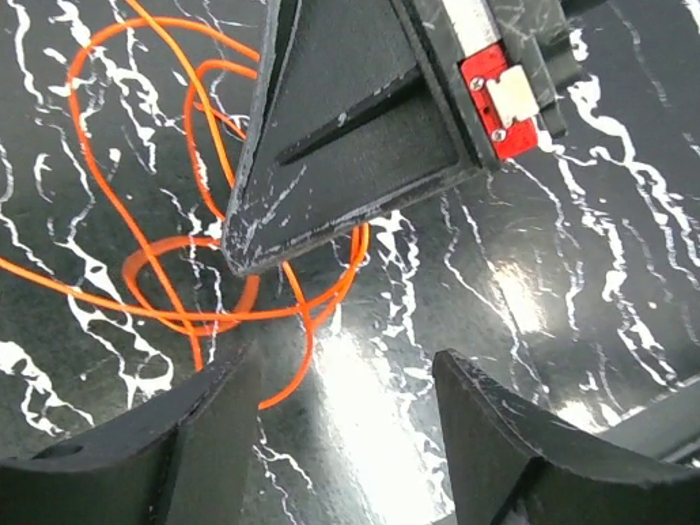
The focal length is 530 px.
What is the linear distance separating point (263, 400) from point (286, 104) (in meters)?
0.19

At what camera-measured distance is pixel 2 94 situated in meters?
0.30

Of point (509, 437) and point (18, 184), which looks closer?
point (509, 437)

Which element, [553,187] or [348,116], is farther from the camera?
[553,187]

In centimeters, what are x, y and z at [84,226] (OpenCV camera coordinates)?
(-14.4, -1.9, 29.0)

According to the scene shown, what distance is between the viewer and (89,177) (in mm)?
296

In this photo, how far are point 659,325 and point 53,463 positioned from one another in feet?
1.17

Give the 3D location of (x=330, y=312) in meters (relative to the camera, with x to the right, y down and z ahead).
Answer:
(-0.011, 0.028, 0.300)

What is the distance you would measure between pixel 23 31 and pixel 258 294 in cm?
20.1

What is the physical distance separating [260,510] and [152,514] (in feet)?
0.76

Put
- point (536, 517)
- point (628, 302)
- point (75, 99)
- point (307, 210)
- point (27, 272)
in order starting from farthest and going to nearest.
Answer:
1. point (628, 302)
2. point (75, 99)
3. point (27, 272)
4. point (307, 210)
5. point (536, 517)

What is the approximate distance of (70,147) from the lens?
0.978 feet

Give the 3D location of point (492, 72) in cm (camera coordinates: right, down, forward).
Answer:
(2.6, -3.4, 9.6)

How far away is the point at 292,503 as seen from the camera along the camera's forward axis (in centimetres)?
27.5

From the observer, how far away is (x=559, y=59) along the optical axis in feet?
0.32

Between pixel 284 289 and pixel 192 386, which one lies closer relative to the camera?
pixel 192 386

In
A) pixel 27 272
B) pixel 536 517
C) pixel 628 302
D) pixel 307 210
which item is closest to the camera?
pixel 536 517

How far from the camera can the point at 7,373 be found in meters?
0.27

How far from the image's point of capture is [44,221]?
11.31 inches

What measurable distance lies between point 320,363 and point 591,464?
0.23 meters

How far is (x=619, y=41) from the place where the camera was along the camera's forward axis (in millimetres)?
374

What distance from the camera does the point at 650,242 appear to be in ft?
1.12

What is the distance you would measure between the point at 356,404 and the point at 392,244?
95mm
